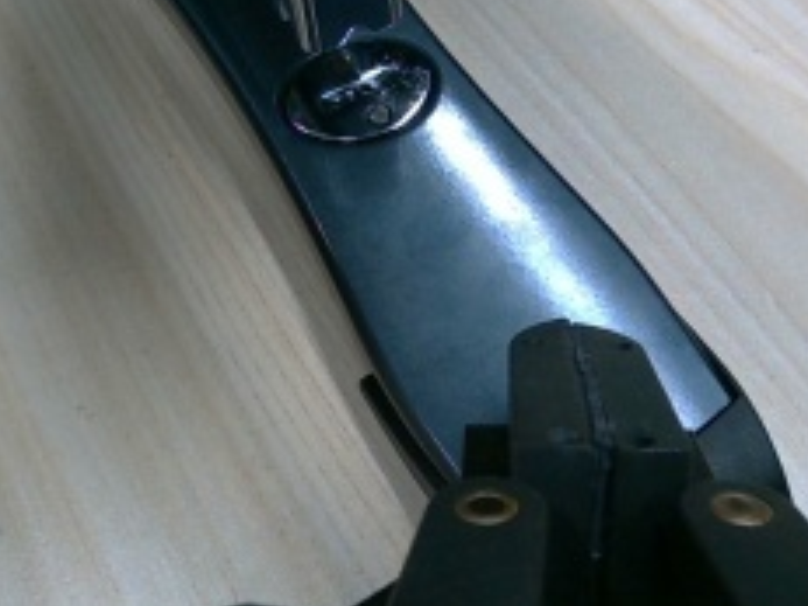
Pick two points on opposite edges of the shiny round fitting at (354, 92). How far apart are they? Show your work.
True span ≈ 2.8 cm
Opposite edges: (289, 111), (437, 69)
Apparent span = √((437 - 289)² + (111 - 69)²) = 154 px
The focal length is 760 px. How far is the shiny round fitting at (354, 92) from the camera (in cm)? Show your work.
Depth = focal length × true span / apparent span = 760 × 2.8 / 154 = 13.8 cm
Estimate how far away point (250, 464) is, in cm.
12.4
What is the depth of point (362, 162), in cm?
13.1
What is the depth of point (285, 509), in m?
0.121
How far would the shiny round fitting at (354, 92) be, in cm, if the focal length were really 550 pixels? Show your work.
Depth = focal length × true span / apparent span = 550 × 2.8 / 154 = 10.0 cm
